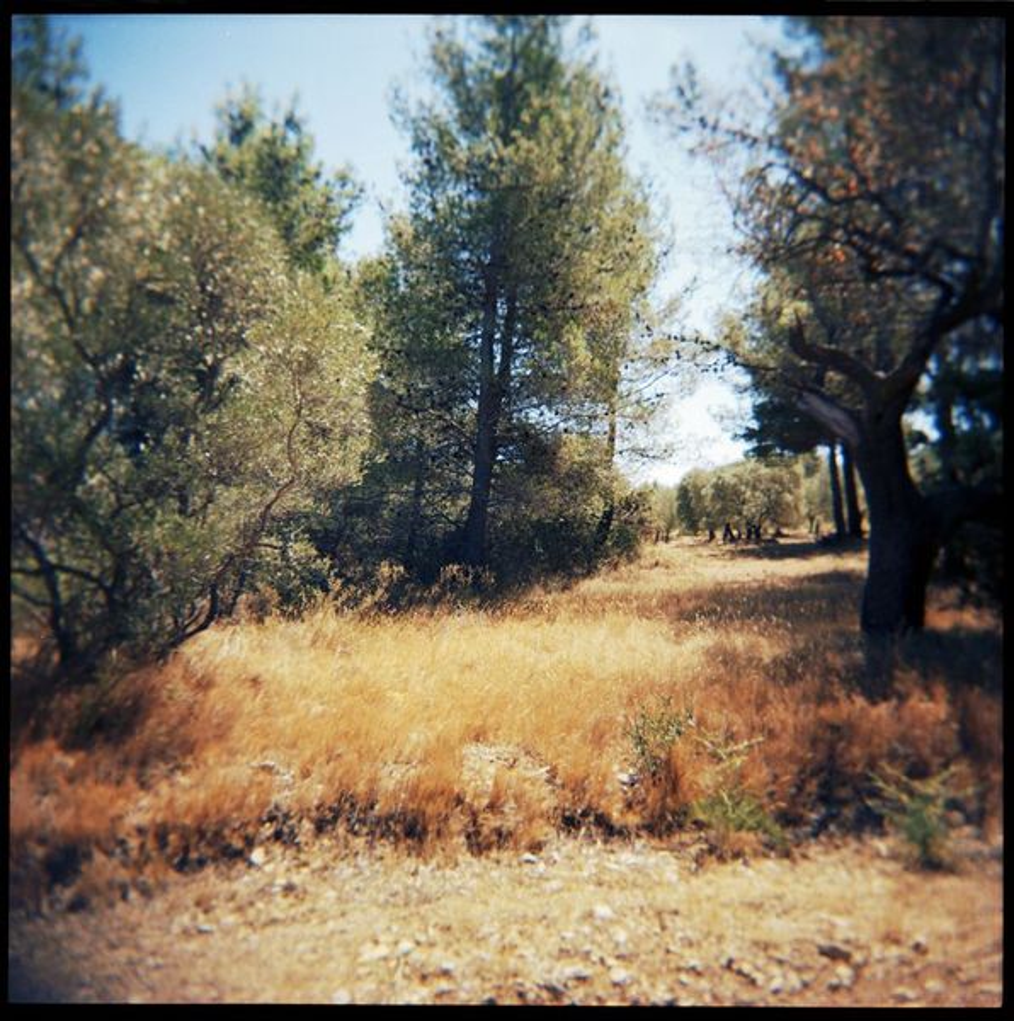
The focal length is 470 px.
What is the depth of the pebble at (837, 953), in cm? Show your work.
Edge pixels: (816, 947), (853, 955)
Actual size ≈ 21.9 cm
Size in pixels = √((853 − 816)² + (955 − 947)²) = 38 px
Depth = focal length × actual size / size in pixels = 470 × 21.9 / 38 = 270.9 cm
